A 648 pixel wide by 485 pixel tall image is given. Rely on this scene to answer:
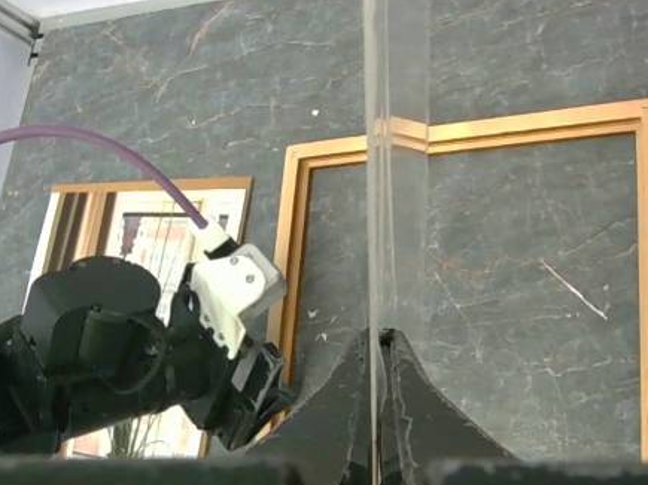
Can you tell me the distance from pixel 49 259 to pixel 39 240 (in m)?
0.04

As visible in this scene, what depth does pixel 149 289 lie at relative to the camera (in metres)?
0.41

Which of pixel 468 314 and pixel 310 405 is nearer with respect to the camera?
pixel 310 405

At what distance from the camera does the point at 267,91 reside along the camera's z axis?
69.0cm

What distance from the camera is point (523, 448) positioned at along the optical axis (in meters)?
0.47

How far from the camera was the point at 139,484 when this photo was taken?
0.111 ft

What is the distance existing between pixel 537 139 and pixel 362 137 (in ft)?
0.53

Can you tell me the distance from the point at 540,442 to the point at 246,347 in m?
0.23

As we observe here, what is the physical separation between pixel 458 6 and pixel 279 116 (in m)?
0.21

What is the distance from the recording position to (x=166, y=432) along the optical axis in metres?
0.63

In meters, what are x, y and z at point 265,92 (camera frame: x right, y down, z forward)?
(-0.059, -0.156, 0.691)

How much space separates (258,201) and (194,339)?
0.707 feet

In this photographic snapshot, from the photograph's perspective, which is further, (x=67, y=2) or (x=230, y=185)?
(x=67, y=2)

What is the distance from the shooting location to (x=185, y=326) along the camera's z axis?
480mm

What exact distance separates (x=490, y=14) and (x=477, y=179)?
0.16m

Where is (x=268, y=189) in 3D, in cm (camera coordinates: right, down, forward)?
(-5.3, -5.2, 65.4)

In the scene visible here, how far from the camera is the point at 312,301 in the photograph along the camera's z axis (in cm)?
59.5

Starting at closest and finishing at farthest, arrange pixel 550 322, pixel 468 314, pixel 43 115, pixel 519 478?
pixel 519 478 < pixel 550 322 < pixel 468 314 < pixel 43 115

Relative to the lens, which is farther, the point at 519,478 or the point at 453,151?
the point at 453,151

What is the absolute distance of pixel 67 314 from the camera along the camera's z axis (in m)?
0.38

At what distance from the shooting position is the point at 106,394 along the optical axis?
0.42 m

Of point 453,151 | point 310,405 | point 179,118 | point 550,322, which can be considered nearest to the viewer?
point 310,405

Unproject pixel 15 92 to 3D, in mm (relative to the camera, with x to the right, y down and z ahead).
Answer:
(-438, -213, 974)
